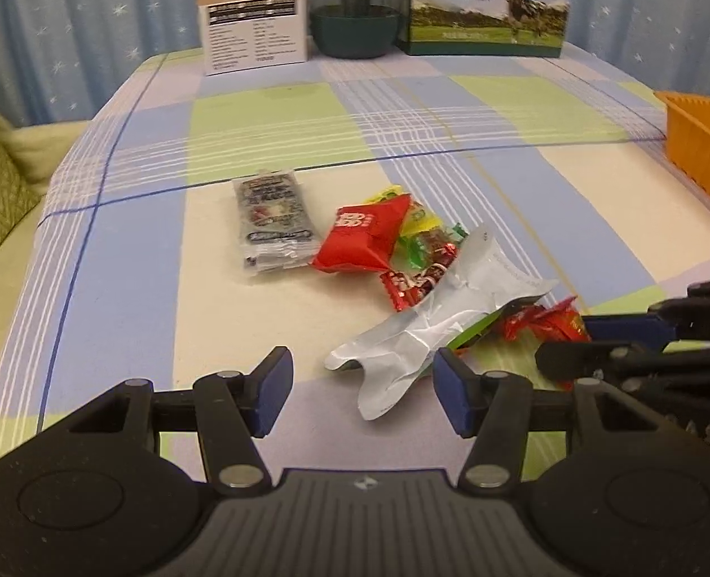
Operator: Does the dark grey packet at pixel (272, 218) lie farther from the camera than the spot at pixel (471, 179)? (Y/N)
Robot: N
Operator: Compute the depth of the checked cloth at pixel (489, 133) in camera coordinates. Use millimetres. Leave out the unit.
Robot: 355
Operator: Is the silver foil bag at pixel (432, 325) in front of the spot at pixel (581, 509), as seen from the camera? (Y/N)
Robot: N
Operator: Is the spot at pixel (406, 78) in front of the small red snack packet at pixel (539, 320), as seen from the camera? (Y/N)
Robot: N
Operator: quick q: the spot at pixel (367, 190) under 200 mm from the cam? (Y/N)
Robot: N
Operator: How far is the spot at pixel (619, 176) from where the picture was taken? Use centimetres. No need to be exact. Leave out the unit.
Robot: 32
